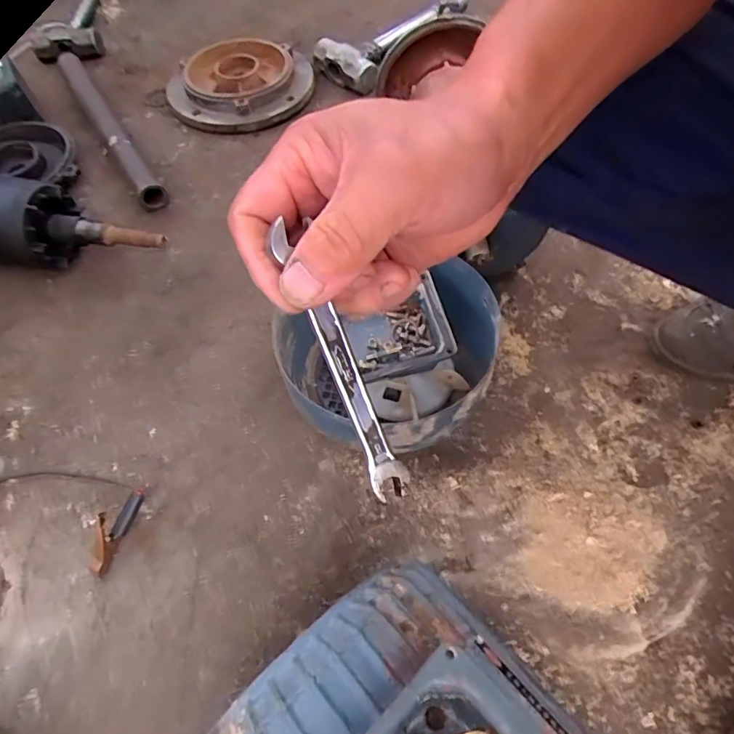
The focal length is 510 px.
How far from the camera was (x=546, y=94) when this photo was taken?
22.3 cm

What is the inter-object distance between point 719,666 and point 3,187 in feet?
2.910

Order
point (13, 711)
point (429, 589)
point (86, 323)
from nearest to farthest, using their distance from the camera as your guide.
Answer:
point (429, 589) < point (13, 711) < point (86, 323)

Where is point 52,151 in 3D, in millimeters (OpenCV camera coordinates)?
(-493, -338, 808)

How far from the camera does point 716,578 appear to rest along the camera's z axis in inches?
17.75

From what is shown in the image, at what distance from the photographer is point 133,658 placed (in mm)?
444

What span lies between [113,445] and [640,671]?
538mm

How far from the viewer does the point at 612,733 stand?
40.1 cm

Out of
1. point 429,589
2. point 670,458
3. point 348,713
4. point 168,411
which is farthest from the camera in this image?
point 168,411

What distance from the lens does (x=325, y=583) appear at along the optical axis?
0.456m

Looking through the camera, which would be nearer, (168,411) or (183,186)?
(168,411)

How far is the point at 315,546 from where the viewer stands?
0.483 meters

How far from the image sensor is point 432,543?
0.485 meters

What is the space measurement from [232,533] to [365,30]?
0.984 meters

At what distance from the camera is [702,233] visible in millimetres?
383

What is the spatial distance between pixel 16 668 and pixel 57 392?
11.08 inches

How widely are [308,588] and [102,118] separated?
0.774 meters

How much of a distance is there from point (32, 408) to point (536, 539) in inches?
21.73

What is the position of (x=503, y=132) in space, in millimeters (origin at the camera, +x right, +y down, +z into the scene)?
(54, -92, 202)

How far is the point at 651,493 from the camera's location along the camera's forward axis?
0.495 metres

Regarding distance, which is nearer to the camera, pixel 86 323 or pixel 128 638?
pixel 128 638

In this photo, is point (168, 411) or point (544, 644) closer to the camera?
point (544, 644)

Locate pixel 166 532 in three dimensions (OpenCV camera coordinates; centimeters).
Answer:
(-19.3, 16.0, 49.7)
